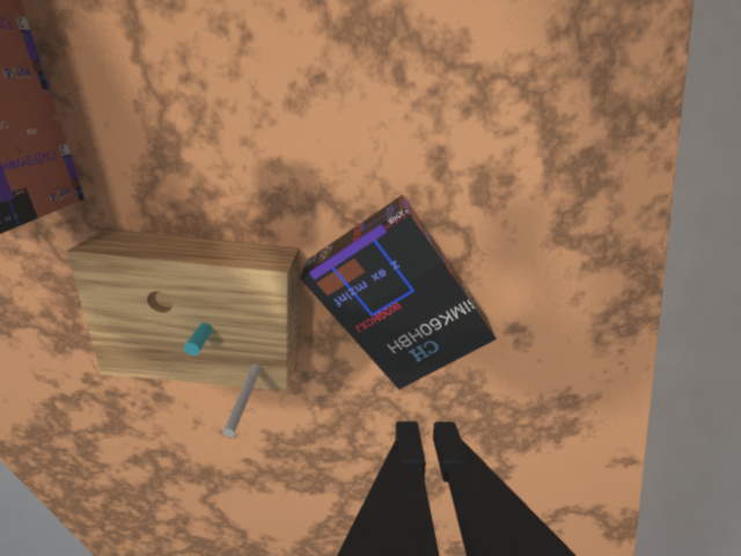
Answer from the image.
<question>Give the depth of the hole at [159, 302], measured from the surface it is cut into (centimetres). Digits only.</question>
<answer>0.7</answer>
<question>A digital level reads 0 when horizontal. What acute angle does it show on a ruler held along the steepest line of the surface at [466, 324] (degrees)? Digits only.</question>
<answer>0</answer>
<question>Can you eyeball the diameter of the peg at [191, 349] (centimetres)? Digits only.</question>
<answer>1.0</answer>
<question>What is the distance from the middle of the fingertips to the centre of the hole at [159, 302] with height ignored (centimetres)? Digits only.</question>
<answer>15.8</answer>
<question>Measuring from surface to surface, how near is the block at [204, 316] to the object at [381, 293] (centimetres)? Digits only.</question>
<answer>0.6</answer>
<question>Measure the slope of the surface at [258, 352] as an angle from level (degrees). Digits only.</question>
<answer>0</answer>
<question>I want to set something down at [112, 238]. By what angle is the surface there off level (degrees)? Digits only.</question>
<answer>90</answer>
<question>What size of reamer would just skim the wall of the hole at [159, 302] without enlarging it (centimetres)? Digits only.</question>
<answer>1.6</answer>
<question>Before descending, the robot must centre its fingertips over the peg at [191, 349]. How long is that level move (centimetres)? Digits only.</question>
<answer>13.8</answer>
